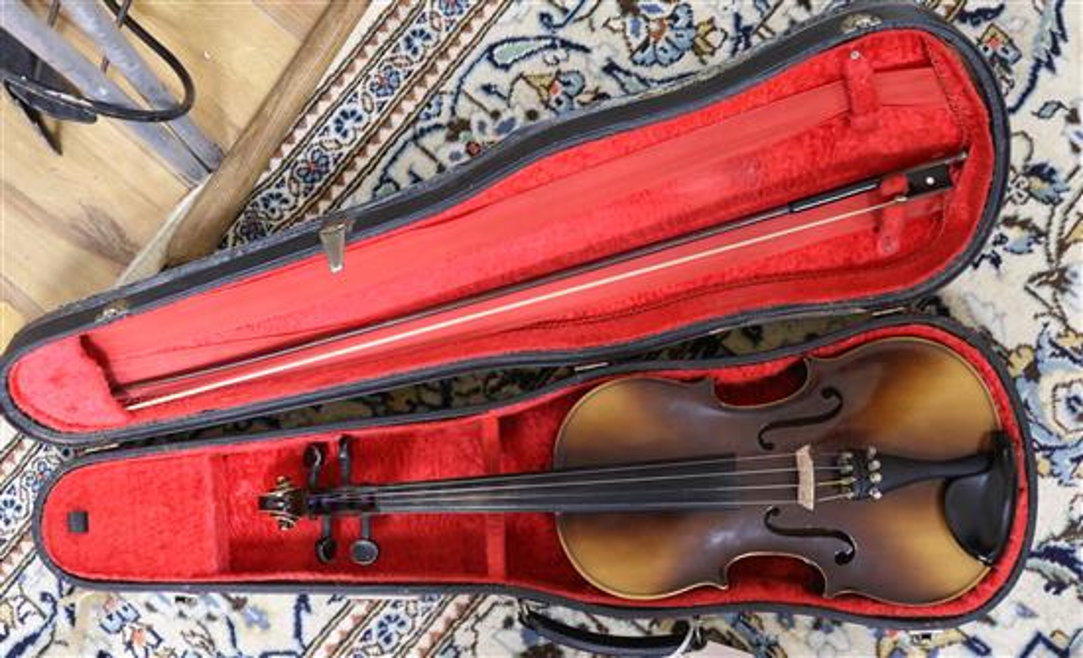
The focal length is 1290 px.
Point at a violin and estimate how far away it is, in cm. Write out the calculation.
Pixel: (749, 481)
Edge pixels: (264, 505), (1015, 463)
Size in the image = √((1015 - 264)² + (505 - 463)²) = 752 px
Actual size ≈ 57.0 cm
Depth = focal length × actual size / size in the image = 1290 × 57.0 / 752 = 97.8 cm
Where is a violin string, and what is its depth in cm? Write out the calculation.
Pixel: (593, 497)
Edge pixels: (333, 501), (849, 497)
Size in the image = √((849 - 333)² + (501 - 497)²) = 516 px
Actual size ≈ 39.3 cm
Depth = focal length × actual size / size in the image = 1290 × 39.3 / 516 = 98.2 cm
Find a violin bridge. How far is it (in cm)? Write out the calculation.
Pixel: (806, 477)
Edge pixels: (804, 446), (808, 509)
Size in the image = √((808 - 804)² + (509 - 446)²) = 63 px
Actual size ≈ 4.7 cm
Depth = focal length × actual size / size in the image = 1290 × 4.7 / 63 = 96.2 cm
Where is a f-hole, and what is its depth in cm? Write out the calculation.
Pixel: (814, 532)
Edge pixels: (764, 517), (855, 550)
Size in the image = √((855 - 764)² + (550 - 517)²) = 97 px
Actual size ≈ 7.3 cm
Depth = focal length × actual size / size in the image = 1290 × 7.3 / 97 = 97.1 cm
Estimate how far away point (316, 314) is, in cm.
99.4
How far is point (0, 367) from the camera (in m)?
0.995
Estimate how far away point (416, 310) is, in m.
0.996
